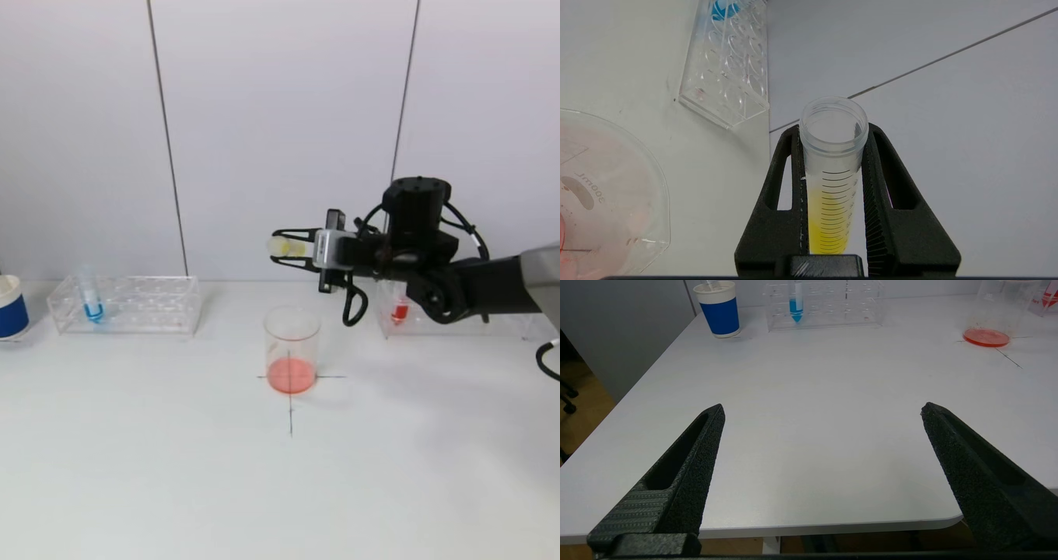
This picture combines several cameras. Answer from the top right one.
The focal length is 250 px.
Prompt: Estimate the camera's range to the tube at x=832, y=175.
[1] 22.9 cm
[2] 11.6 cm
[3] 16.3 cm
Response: 2

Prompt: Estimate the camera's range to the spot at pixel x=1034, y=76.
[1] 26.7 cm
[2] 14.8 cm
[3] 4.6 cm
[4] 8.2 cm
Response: 1

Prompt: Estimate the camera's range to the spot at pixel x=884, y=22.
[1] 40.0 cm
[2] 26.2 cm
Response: 1

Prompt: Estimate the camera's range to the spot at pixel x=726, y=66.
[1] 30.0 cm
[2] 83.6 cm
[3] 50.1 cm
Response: 1

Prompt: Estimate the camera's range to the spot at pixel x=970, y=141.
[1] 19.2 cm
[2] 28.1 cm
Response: 2

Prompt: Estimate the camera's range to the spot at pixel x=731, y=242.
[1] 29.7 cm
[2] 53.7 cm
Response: 1

